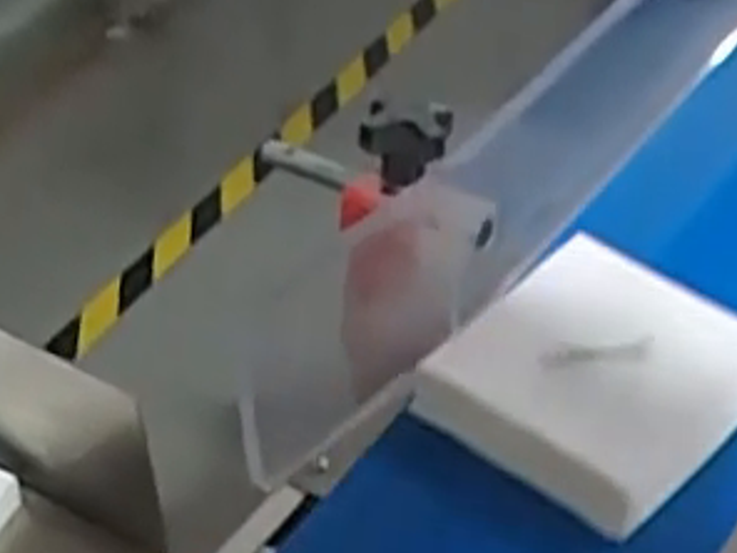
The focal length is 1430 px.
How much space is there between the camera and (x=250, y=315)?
75.95 inches

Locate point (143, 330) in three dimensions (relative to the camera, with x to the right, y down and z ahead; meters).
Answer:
(-0.304, 0.072, 1.922)

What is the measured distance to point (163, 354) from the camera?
193.4 centimetres

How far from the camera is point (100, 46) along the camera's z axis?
267.4cm

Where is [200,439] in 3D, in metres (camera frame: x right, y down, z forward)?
(-0.233, 0.227, 1.976)

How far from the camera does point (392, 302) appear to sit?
641 mm

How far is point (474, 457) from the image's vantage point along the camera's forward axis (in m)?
0.61

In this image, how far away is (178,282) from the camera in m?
1.92

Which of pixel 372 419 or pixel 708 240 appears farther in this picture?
pixel 708 240

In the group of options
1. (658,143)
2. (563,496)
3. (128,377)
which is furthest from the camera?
(128,377)

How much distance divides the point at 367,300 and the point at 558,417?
0.331 feet

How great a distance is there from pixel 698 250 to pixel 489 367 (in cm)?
25.6

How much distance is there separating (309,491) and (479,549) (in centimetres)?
8.7

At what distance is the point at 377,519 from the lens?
575mm

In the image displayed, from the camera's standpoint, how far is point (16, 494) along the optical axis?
0.60 metres

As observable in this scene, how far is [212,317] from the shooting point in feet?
6.32

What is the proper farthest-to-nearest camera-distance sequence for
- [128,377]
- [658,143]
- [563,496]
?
[128,377], [658,143], [563,496]

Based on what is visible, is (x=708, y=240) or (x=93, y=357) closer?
(x=708, y=240)

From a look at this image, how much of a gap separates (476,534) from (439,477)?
0.115 ft

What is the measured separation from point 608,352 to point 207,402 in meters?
1.36

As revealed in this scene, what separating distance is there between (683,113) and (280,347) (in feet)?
3.87

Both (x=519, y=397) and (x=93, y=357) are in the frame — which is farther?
(x=93, y=357)

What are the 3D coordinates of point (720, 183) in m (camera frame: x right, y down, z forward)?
(0.205, -0.054, 0.832)
